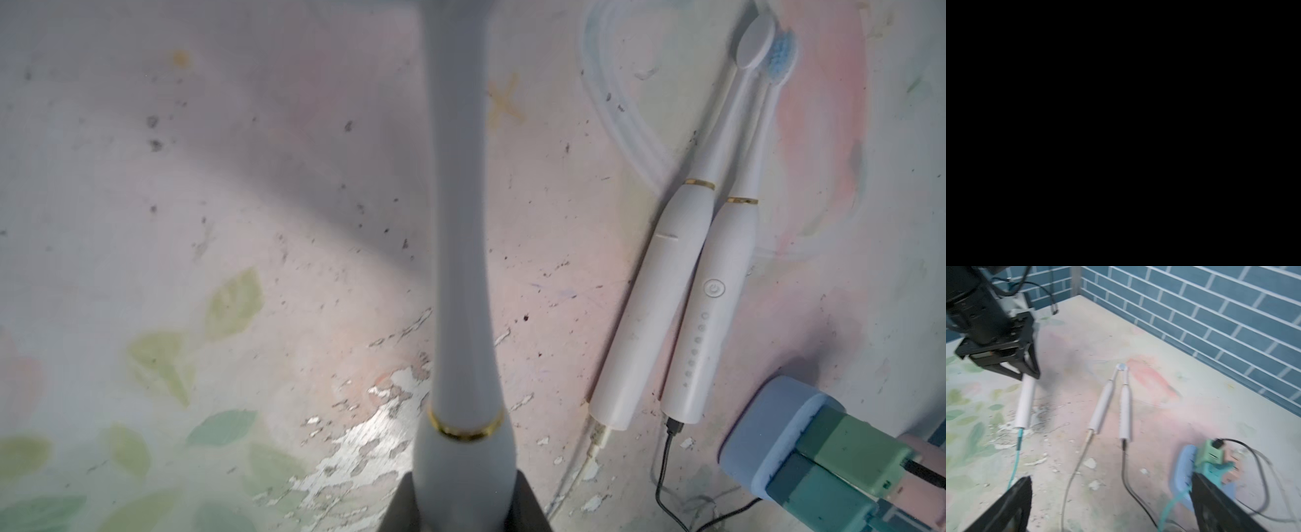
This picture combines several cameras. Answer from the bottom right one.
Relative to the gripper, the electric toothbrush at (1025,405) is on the left.
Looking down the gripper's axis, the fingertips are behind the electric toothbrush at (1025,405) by 0.18 m.
